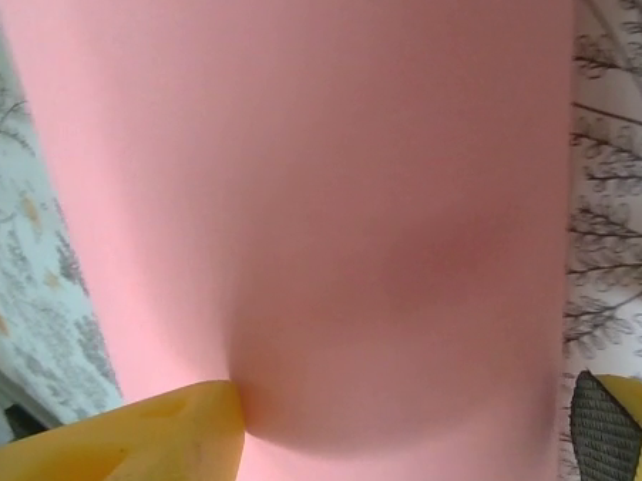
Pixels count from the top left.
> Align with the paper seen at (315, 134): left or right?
Left.
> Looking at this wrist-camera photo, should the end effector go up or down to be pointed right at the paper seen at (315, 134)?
Up.
